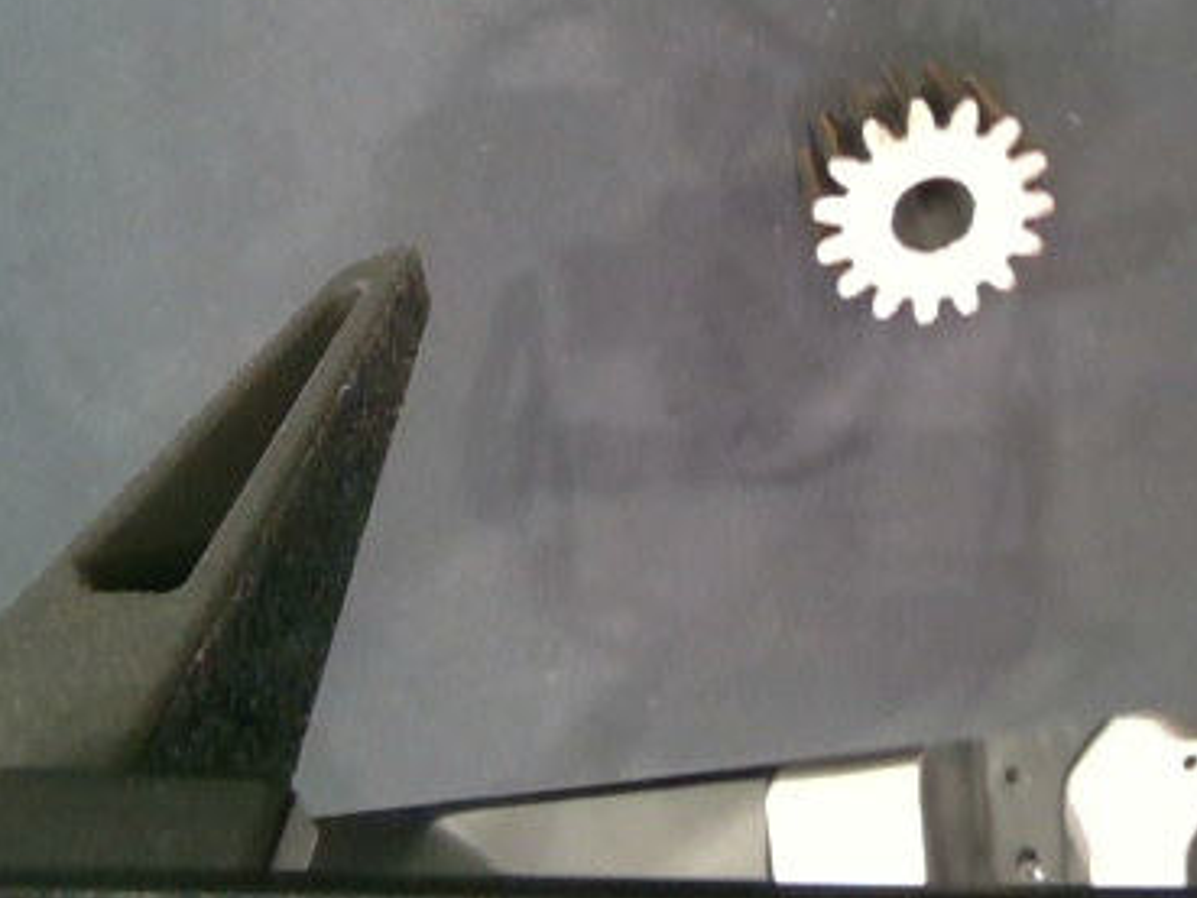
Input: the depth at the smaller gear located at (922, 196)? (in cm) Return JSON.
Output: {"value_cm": 19.0}
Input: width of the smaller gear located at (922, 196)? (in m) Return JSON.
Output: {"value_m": 0.040}
